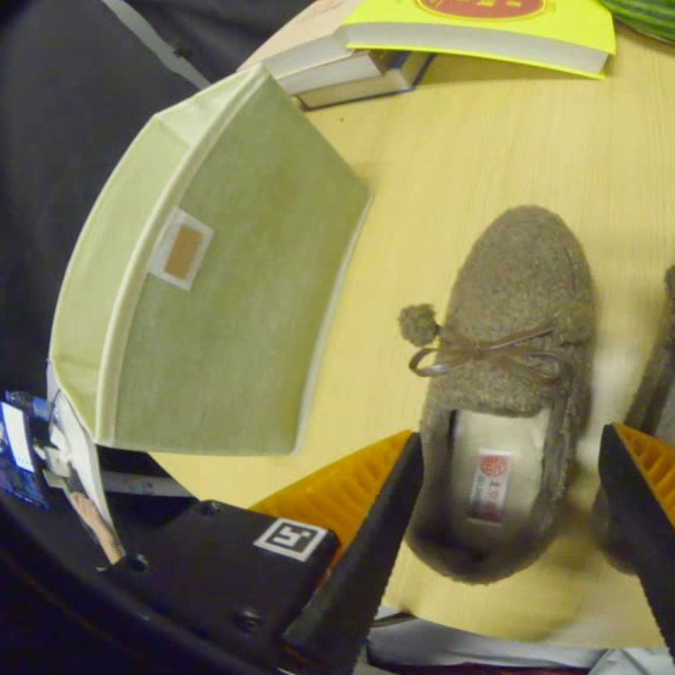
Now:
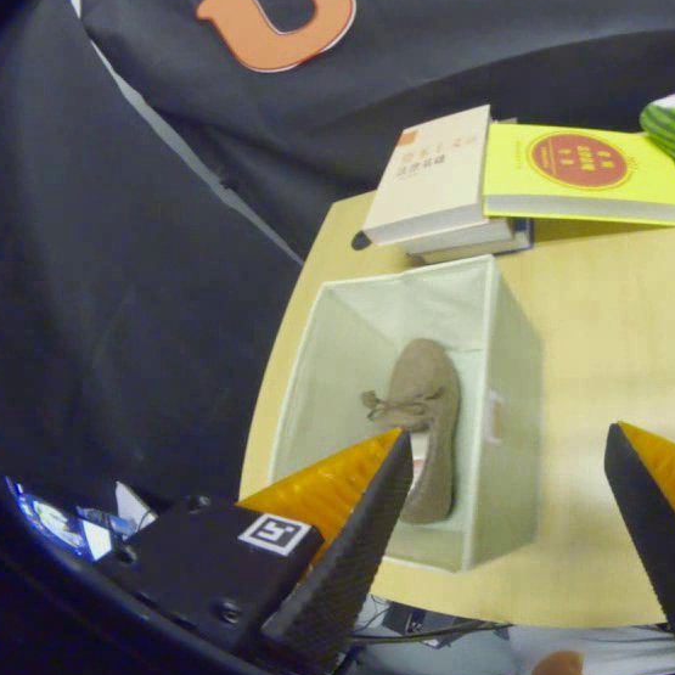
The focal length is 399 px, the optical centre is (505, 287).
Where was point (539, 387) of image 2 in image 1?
[344, 250]
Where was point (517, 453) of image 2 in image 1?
[250, 318]
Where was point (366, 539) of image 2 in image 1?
on the gripper
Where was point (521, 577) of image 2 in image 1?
[282, 485]
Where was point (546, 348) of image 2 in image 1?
[376, 206]
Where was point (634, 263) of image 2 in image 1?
[520, 115]
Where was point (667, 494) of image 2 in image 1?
on the gripper
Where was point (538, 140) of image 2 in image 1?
out of view
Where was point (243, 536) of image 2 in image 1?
on the gripper
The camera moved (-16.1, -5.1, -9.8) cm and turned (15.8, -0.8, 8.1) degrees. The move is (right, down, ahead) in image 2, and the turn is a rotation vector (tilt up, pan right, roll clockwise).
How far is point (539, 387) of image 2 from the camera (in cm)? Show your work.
Match in image 1: (344, 250)
Lens distortion: too large to triangulate
Estimated depth ≈ 40.4 cm
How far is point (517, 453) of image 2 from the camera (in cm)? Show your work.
Match in image 1: (250, 318)
Lens distortion: too large to triangulate
Estimated depth ≈ 30.1 cm
